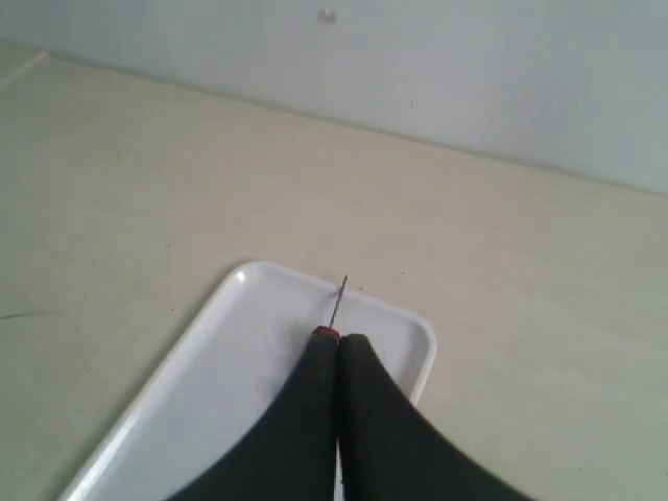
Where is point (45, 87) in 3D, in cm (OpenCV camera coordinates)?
(-39.7, -19.9, 71.8)

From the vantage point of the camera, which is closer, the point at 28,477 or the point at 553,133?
the point at 28,477

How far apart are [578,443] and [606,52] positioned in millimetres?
290

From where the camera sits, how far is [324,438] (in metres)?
0.076

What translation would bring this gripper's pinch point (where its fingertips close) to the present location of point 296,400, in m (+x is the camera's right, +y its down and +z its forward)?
(-0.008, -0.005, -0.033)

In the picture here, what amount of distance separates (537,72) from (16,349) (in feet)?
1.653

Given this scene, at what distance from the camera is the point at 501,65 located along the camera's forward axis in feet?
1.488

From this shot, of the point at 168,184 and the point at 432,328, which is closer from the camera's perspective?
the point at 432,328

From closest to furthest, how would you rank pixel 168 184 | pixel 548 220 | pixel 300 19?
pixel 548 220
pixel 300 19
pixel 168 184

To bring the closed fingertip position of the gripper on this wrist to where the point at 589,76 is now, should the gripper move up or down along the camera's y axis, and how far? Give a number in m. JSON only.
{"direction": "up", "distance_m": 0.160}

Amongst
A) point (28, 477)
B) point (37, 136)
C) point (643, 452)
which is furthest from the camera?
point (37, 136)

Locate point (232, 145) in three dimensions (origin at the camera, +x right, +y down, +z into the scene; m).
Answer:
(-0.115, -0.098, 0.592)

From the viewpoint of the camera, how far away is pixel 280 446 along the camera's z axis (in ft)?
0.241

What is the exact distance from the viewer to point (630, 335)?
0.388 m

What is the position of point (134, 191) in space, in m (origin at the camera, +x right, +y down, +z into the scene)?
(-0.214, -0.042, 0.557)

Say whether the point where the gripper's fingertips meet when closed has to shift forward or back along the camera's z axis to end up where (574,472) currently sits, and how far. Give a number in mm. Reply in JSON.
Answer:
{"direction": "forward", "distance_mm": 212}

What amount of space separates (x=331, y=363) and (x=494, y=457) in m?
0.293

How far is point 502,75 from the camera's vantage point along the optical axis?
0.460 metres

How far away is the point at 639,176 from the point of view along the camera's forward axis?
1.558 ft

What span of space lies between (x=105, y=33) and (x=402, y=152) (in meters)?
0.431

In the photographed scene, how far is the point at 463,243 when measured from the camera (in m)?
0.461

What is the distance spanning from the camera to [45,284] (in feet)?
1.597

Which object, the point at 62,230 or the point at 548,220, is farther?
the point at 62,230

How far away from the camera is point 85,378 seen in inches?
16.45

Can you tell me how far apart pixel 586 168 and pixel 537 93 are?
0.094 meters

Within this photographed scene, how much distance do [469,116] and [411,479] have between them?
48.5cm

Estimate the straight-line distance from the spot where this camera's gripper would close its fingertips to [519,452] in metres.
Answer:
0.279
